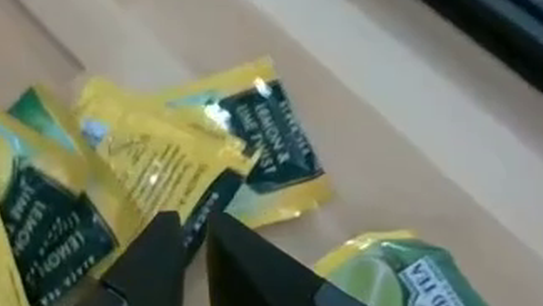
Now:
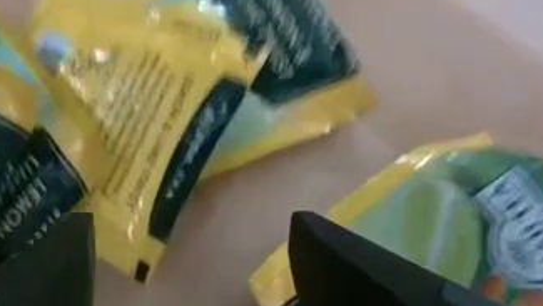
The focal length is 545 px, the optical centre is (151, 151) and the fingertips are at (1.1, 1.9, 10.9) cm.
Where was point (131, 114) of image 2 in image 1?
[153, 188]
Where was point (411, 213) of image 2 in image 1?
[355, 280]
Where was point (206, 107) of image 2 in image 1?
[212, 190]
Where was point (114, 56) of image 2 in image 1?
[143, 142]
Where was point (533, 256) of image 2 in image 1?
out of view
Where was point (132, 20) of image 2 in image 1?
[157, 116]
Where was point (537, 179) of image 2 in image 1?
[439, 264]
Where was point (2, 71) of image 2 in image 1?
[53, 143]
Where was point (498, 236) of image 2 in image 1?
[414, 303]
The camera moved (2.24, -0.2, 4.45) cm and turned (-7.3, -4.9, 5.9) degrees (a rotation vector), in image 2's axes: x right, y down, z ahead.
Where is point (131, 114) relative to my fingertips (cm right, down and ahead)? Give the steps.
Same point in image 1: (153, 188)
Lens distortion: small
Corrected for the turn = (153, 188) rotated by (7.3, 4.9, -5.9) degrees = (200, 116)
Parallax in x = 200 - 131 = 69 px
Pixels from centre = 200 - 151 = 49 px
Depth = (focal length × move right - pixels from centre × move ahead) / parallax = (545 × 2.24 - 49 × 4.45) / 69 = (1220.8 - 218.05) / 69 = 1002.75 / 69 = 14.5 cm
Right of the camera = (x - centre x) × depth / focal length = (131 - 151) × 14.5 / 545 = -0.5 cm
Down from the camera = (y - centre y) × depth / focal length = (114 - 151) × 14.5 / 545 = -1.0 cm
From the fingertips = (right, down, depth) - fingertips = (-0.5, -1.0, 14.5) - (1.1, 1.9, 10.9) = (-1.6, -2.9, 3.6) cm
Between the fingers? no
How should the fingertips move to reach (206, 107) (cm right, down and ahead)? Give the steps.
Same point in image 1: (212, 190)
Lens distortion: small
Corrected for the turn = (212, 190) rotated by (7.3, 4.9, -5.9) degrees = (260, 112)
Parallax in x = 260 - 206 = 54 px
Pixels from centre = 260 - 151 = 109 px
Depth = (focal length × move right - pixels from centre × move ahead) / parallax = (545 × 2.24 - 109 × 4.45) / 54 = (1220.8 - 485.05) / 54 = 735.75 / 54 = 13.6 cm
Right of the camera = (x - centre x) × depth / focal length = (206 - 151) × 13.6 / 545 = 1.4 cm
Down from the camera = (y - centre y) × depth / focal length = (107 - 151) × 13.6 / 545 = -1.1 cm
From the fingertips = (right, down, depth) - fingertips = (1.4, -1.1, 13.6) - (1.1, 1.9, 10.9) = (0.3, -3.0, 2.7) cm
Between the fingers? no
